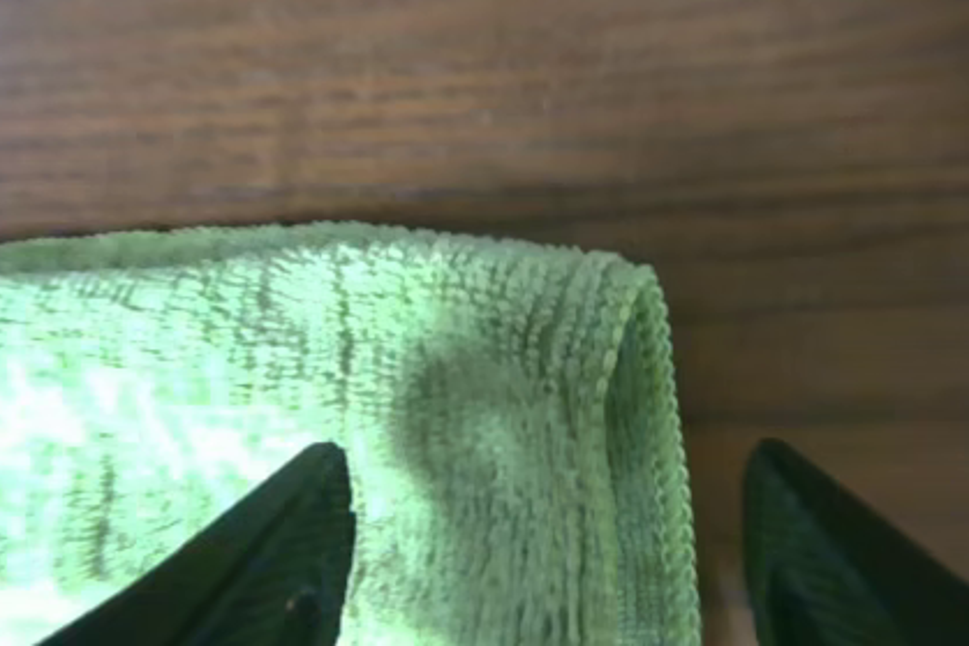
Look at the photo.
Operator: Tool tip moves 2 inches along its heading. Still short of the green cloth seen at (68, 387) afterwards?
Robot: No.
